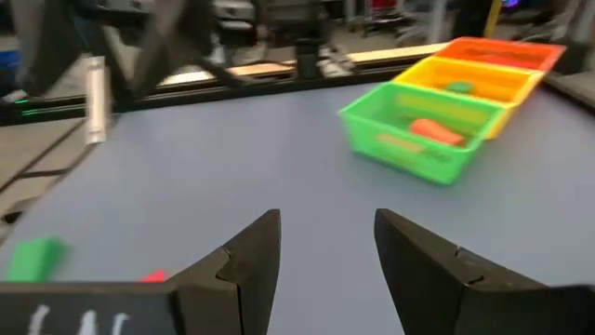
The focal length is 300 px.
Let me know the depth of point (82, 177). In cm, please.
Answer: About 39.3 centimetres
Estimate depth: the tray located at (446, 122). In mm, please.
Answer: About 370 millimetres
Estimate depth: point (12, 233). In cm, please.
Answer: About 32.0 centimetres
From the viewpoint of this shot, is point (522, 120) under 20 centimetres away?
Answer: No
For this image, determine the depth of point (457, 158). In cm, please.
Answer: About 27.8 centimetres
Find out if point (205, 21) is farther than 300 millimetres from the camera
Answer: No
